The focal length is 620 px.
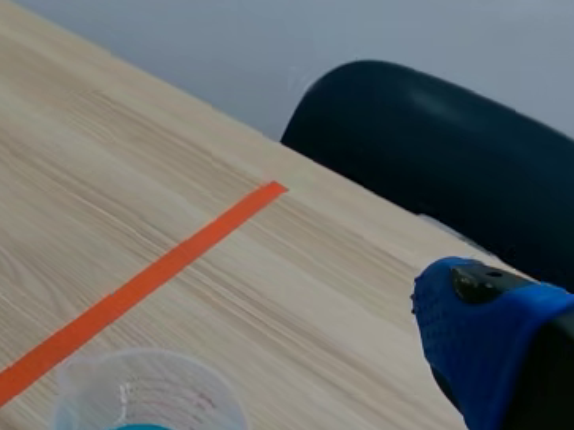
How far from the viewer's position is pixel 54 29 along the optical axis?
73.6 cm

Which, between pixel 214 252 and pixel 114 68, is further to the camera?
pixel 114 68

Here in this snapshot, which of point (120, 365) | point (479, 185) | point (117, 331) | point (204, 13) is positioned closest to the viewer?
point (120, 365)

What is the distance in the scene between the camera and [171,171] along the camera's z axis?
0.58 m

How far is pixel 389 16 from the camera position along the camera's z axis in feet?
3.94

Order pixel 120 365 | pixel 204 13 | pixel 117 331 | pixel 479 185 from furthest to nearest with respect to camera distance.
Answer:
pixel 204 13
pixel 479 185
pixel 117 331
pixel 120 365

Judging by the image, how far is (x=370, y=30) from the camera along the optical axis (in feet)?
3.95

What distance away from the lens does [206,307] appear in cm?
45.4

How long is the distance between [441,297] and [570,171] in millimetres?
600

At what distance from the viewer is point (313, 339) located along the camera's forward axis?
45.7 cm

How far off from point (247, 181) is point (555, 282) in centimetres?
31.6

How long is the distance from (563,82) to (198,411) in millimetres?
1434

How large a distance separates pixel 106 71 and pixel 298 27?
530 mm

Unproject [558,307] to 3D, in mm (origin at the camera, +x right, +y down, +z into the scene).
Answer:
(37, 13, 88)

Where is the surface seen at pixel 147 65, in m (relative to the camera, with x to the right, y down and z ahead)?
(-0.241, -0.257, 1.071)

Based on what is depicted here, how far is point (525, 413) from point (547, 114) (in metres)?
1.61

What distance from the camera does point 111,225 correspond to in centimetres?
49.8

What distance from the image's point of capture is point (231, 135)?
0.65 metres

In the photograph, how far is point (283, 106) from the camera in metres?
1.24

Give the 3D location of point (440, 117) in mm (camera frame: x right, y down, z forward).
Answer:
(158, -101, 679)

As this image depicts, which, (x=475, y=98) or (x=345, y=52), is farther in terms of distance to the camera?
(x=345, y=52)

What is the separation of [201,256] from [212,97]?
2.353 feet

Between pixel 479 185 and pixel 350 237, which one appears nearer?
pixel 350 237
